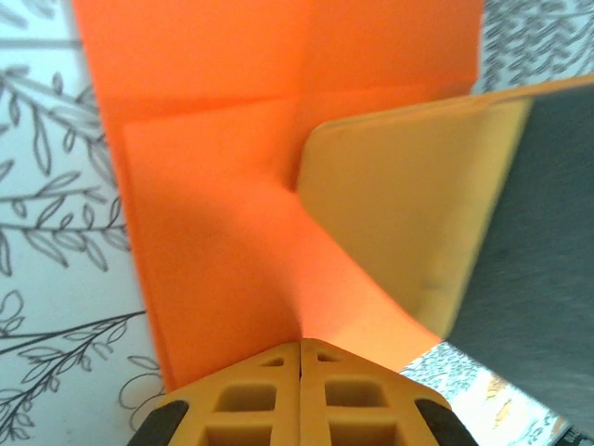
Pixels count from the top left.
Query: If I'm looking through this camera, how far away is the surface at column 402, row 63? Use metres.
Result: About 0.086 metres.
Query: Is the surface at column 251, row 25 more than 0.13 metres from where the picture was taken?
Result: No.
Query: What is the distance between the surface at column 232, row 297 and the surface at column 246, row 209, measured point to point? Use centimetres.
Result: They're about 2.0 centimetres apart.
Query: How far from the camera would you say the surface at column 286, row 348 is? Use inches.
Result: Roughly 3.4 inches.
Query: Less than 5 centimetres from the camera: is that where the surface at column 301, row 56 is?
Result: No.
